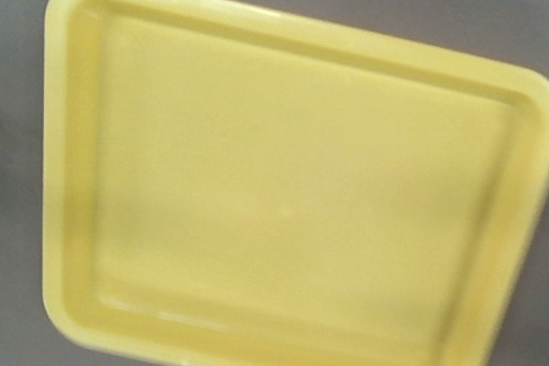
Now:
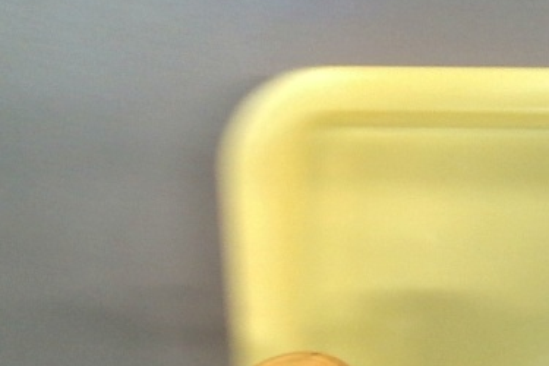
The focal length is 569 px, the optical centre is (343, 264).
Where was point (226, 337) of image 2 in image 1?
[41, 140]
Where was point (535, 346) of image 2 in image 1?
[230, 187]
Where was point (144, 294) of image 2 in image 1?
out of view
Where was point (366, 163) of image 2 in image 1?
[133, 45]
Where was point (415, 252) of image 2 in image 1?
[159, 108]
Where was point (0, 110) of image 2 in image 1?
out of view
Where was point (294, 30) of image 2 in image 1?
out of view
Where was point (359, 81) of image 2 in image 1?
out of view
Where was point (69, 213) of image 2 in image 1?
out of view
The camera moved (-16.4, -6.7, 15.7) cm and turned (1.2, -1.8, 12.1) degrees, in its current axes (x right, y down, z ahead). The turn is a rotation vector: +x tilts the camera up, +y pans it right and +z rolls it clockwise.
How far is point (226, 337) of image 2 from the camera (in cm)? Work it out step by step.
In image 1: (41, 140)
Lens distortion: small
Without the rotation = (41, 140) rotated by (-1.2, 1.8, -12.1) degrees = (47, 217)
Shift in x = 47 − 226 = -179 px
Pixels from centre = 47 − 343 = -296 px
Depth = (focal length × move right − pixels from centre × move ahead) / shift = (569 × (-16.4) − (-296) × 15.7) / (-179) = (-9331.6 − (-4647.2)) / (-179) = -4684.4 / (-179) = 26.2 cm
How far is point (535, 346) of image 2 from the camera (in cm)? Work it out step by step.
In image 1: (230, 187)
Lens distortion: small
Without the rotation = (230, 187) rotated by (-1.2, 1.8, -12.1) degrees = (236, 223)
Shift in x = 236 − 535 = -299 px
Pixels from centre = 236 − 343 = -107 px
Depth = (focal length × move right − pixels from centre × move ahead) / shift = (569 × (-16.4) − (-107) × 15.7) / (-299) = (-9331.6 − (-1679.9)) / (-299) = -7651.7 / (-299) = 25.6 cm
